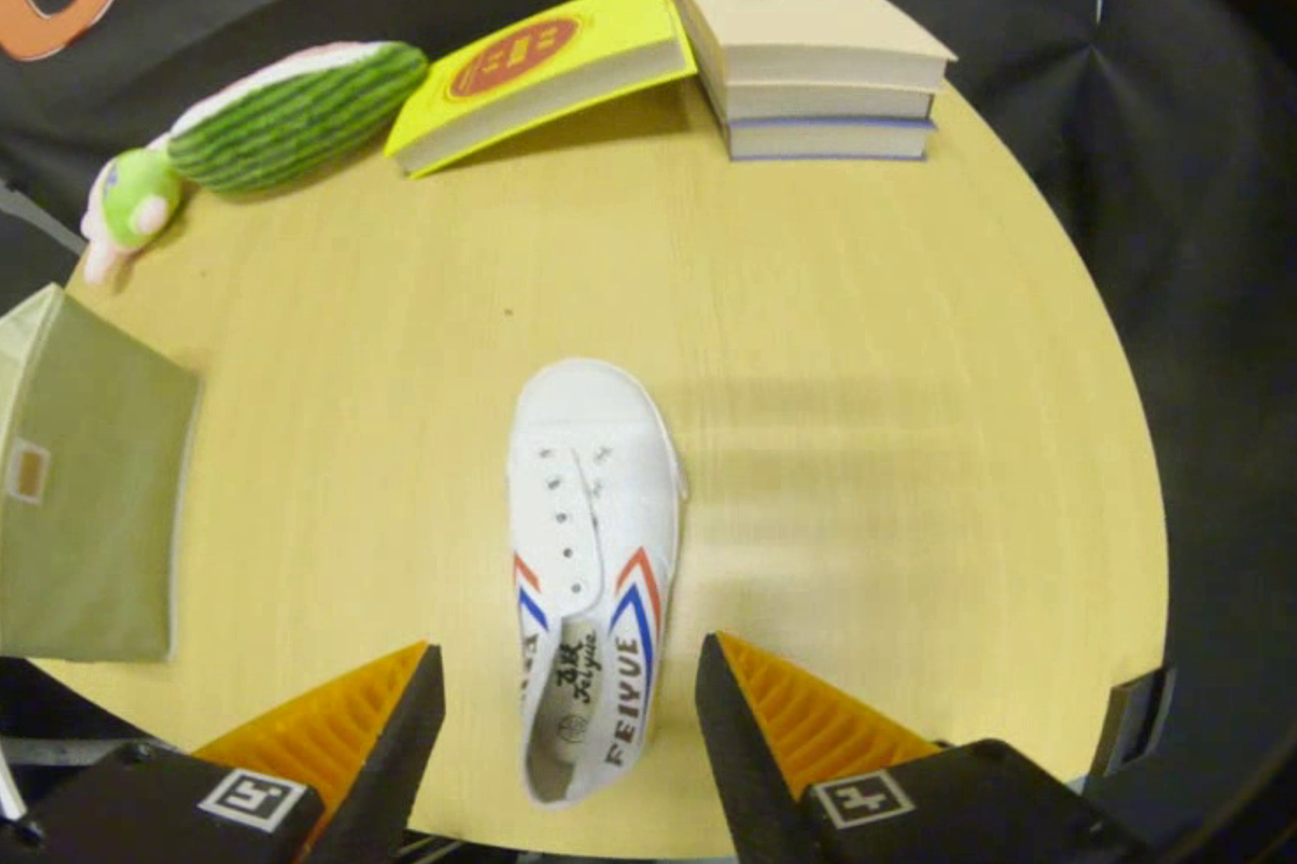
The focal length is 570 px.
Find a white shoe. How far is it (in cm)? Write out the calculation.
Location: (592, 559)
Edges: (515, 585), (674, 579)
Span in the image = sqrt((674 - 515)^2 + (585 - 579)^2) = 159 px
Real span ≈ 7.3 cm
Depth = focal length * real span / span in the image = 570 * 7.3 / 159 = 26.2 cm
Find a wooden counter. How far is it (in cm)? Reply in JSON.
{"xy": [873, 453], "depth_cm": 28.3}
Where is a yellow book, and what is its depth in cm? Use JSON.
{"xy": [543, 71], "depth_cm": 33.4}
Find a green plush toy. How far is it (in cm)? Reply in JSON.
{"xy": [262, 132], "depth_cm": 38.6}
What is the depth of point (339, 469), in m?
0.35
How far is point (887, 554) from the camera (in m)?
0.26
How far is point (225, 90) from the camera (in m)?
0.37
